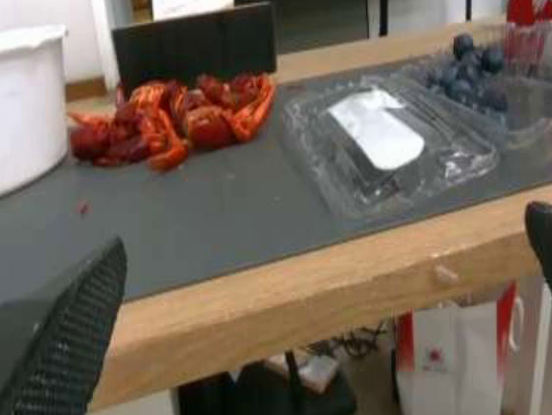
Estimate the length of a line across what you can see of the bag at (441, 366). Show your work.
Actual size ≈ 24.7 cm
Opposite edges: (395, 368), (504, 365)
Size in pixels = √((504 − 395)² + (368 − 365)²) = 109 px
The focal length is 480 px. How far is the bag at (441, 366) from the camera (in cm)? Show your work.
Depth = focal length × actual size / size in pixels = 480 × 24.7 / 109 = 108.8 cm
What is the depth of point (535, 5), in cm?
52.2
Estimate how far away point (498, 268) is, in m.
0.248
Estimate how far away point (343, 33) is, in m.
3.028
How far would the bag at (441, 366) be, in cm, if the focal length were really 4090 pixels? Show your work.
Depth = focal length × actual size / size in pixels = 4090 × 24.7 / 109 = 926.8 cm
